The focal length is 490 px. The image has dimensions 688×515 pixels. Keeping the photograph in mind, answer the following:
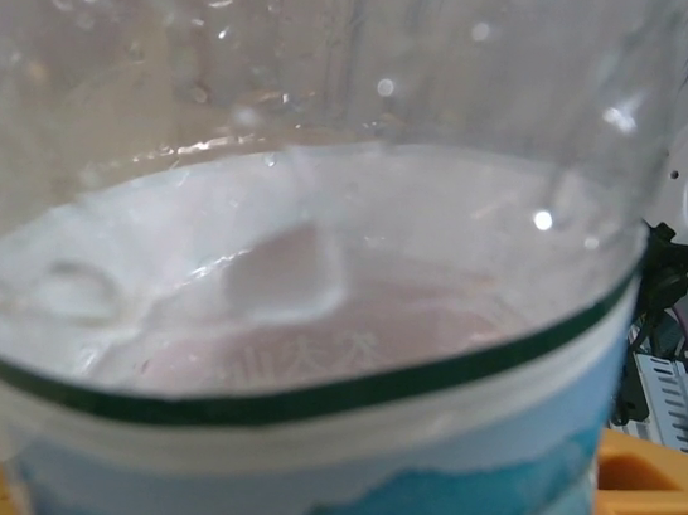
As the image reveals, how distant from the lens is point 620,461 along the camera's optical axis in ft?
0.226

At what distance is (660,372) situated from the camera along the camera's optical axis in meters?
0.462

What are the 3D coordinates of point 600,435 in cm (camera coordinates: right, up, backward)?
(3.9, -2.7, -7.5)

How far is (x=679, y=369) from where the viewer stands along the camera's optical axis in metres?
0.468

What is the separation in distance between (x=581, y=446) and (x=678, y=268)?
0.367 m

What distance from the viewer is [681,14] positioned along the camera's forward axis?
555mm

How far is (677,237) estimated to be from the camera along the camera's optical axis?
0.349 meters

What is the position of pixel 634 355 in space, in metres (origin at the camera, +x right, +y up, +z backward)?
(0.268, -0.091, -0.460)

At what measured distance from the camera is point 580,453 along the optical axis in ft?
0.237

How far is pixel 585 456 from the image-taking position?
0.072 m

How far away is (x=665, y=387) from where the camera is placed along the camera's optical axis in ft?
1.481

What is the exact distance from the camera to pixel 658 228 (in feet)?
1.177

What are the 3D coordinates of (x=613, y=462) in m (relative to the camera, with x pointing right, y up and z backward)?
(0.037, -0.028, -0.069)
